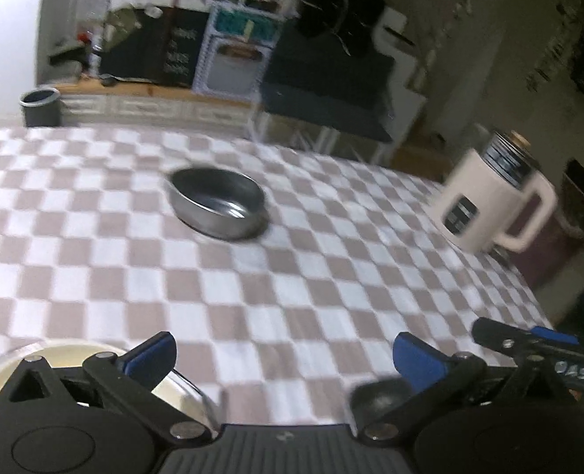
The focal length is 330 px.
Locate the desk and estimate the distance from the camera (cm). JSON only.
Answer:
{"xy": [286, 289], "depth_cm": 35.4}

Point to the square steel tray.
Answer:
(382,397)

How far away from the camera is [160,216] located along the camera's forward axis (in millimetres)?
365

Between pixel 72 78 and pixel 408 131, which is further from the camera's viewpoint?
pixel 408 131

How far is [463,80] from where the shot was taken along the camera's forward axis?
2.25m

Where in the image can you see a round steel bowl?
(217,208)

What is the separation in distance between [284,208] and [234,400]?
274 mm

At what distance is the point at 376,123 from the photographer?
198.7 centimetres

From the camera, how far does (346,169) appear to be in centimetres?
60.3

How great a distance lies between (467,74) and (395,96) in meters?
0.82

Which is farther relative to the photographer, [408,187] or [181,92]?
[181,92]

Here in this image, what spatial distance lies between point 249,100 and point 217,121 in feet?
0.80

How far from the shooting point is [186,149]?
47.5 cm

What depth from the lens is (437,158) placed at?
2688 mm

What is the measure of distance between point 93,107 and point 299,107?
1257 millimetres

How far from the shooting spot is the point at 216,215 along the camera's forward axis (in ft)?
1.12

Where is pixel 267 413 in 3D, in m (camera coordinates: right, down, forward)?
(-0.020, 0.148, 0.249)

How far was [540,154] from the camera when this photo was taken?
1.85 meters

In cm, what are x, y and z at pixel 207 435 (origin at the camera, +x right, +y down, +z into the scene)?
(-1.7, 4.1, 5.7)
